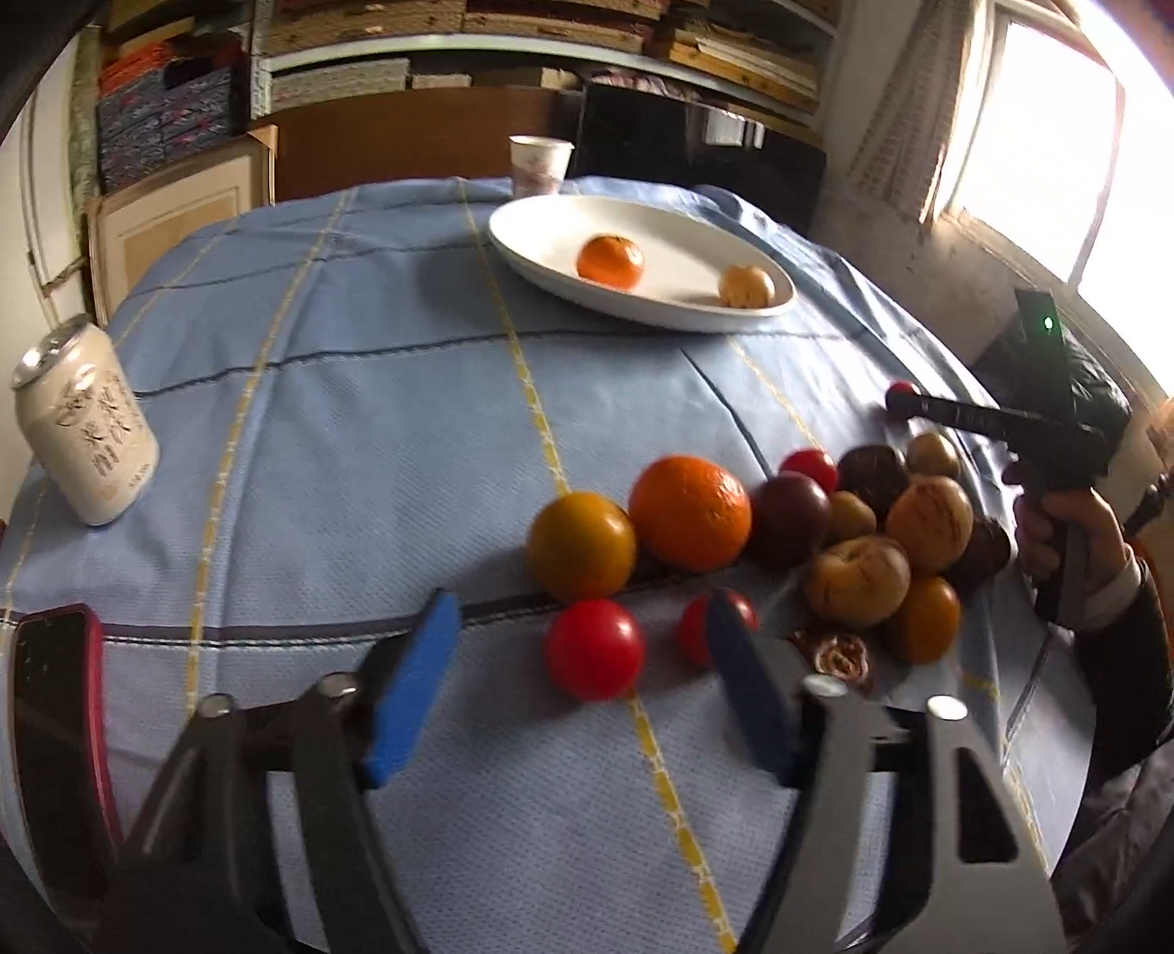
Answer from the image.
> If some code reports x(the brown fruit at <853, 584>) < x(the tomato at <596, 641>) for this photo, which way across the image, right or left, does its x-axis run?
left
> If the tomato at <596, 641> tows the brown fruit at <853, 584> behind it, which way is the pair heading in the image, left or right?
left
